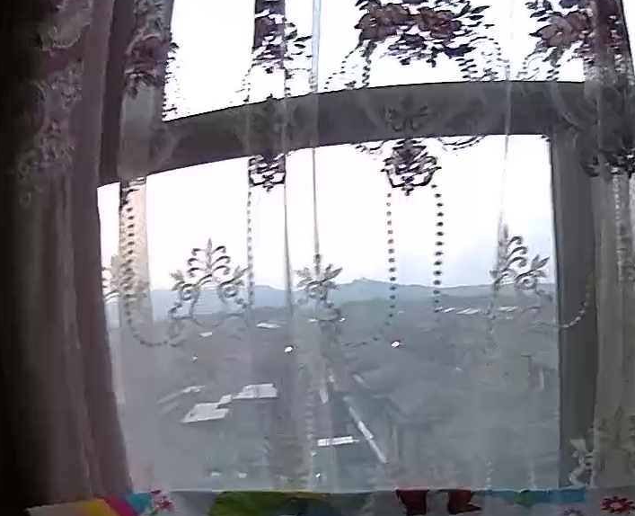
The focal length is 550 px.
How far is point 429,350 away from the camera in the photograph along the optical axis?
27.03 inches

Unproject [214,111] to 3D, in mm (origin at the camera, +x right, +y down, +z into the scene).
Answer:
(-152, -210, 767)

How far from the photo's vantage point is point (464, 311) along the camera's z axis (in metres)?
0.68

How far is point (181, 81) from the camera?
30.69 inches

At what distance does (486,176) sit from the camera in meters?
0.67

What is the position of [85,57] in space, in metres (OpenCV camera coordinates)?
(-0.307, -0.268, 0.643)

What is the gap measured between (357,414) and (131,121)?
0.53m

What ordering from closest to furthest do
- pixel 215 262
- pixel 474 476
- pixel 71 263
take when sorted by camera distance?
pixel 71 263 → pixel 474 476 → pixel 215 262

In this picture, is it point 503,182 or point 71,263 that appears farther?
point 503,182

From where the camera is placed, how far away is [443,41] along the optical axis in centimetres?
67.1

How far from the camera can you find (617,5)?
0.63 meters

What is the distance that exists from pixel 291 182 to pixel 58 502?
479 mm

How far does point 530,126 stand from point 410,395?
15.32 inches

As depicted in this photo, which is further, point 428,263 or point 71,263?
point 428,263

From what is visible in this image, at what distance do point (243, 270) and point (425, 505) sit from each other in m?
0.39

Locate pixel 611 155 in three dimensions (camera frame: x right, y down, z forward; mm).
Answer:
(357, -144, 623)

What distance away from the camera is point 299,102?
730mm

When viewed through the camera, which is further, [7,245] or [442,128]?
[442,128]

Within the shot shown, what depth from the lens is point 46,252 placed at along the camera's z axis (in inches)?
21.93

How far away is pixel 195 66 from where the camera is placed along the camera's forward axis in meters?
0.78

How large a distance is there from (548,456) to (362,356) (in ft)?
0.96

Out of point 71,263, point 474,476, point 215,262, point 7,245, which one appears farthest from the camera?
point 215,262

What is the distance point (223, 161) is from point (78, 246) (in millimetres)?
233
